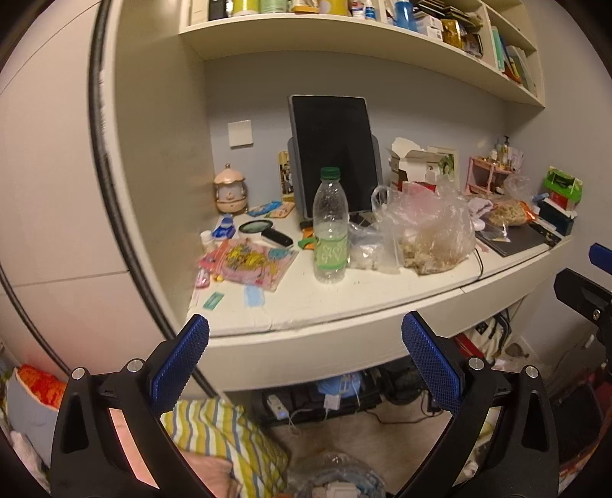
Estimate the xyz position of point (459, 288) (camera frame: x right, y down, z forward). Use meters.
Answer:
(0.354, 0.090, 0.443)

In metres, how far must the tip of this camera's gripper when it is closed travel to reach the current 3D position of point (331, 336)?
0.298

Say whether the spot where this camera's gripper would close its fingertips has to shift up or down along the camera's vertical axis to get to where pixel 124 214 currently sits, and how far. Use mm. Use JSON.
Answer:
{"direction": "up", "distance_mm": 81}

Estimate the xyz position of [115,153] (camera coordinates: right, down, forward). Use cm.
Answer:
(-23.9, -12.1, 20.8)

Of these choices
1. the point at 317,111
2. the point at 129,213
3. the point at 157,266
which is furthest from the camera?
the point at 317,111

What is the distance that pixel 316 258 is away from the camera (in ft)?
1.465

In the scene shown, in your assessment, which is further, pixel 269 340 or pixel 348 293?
pixel 348 293

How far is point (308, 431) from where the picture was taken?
0.783 meters

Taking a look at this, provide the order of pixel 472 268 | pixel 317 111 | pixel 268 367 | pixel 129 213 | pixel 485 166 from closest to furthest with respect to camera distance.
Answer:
pixel 129 213
pixel 268 367
pixel 472 268
pixel 317 111
pixel 485 166

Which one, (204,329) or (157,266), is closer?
(204,329)

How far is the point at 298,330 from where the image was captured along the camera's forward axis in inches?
15.30

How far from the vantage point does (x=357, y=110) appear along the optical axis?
55.1 centimetres

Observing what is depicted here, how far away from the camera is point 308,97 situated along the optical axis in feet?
1.686

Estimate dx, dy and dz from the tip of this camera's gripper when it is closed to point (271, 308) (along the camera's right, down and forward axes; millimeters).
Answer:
(-59, 75, 285)

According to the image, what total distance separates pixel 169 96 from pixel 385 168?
2.721 ft

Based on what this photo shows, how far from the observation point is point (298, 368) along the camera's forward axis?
43.0 cm

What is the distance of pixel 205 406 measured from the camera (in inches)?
20.27

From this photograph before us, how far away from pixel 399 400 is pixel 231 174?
3.769ft

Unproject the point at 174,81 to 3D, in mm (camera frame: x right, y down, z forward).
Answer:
(-286, -370, 362)

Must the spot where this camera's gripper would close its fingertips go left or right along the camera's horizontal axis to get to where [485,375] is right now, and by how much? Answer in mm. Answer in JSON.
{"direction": "right", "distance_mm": 66}

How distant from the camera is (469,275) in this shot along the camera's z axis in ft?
1.465

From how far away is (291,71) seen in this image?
2.177 ft

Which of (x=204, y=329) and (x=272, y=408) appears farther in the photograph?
(x=272, y=408)

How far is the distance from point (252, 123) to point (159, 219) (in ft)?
1.871

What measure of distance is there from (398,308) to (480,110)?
1197mm

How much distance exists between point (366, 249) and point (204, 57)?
2.647ft

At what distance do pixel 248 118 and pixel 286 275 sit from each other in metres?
0.587
